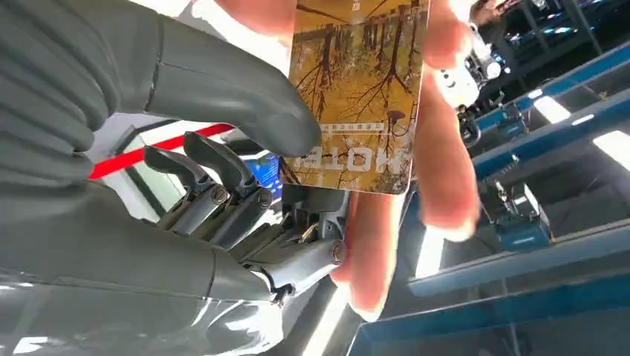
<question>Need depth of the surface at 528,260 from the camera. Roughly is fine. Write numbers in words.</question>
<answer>Seven feet.</answer>
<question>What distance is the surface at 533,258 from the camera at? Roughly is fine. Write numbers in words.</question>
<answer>Seven feet.</answer>
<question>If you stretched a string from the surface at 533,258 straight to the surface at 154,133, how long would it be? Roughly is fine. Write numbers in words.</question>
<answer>Twelve feet.</answer>
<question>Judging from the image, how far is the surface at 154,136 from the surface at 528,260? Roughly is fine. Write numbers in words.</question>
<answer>Twelve feet.</answer>
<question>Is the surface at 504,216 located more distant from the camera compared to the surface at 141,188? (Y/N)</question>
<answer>N.</answer>
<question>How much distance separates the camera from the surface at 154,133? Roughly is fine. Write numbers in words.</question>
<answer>Twelve feet.</answer>
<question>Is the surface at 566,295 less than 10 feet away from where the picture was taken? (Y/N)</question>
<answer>Y.</answer>
